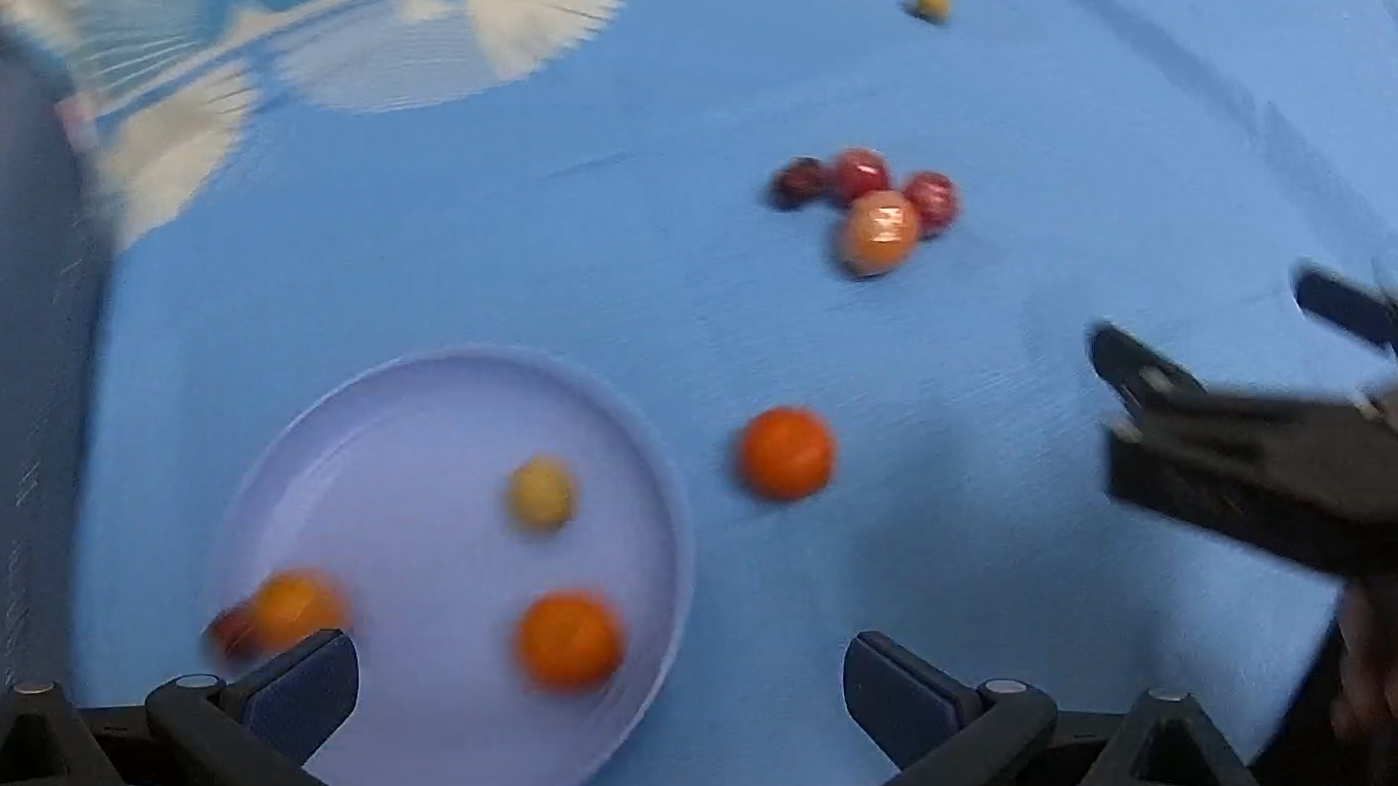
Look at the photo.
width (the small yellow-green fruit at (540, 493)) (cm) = 2.7
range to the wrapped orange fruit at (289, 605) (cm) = 26.0
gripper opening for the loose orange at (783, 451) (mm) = 38
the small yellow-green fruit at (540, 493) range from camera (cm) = 28.5
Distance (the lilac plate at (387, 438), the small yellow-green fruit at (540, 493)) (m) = 0.082
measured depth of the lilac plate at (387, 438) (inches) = 12.6
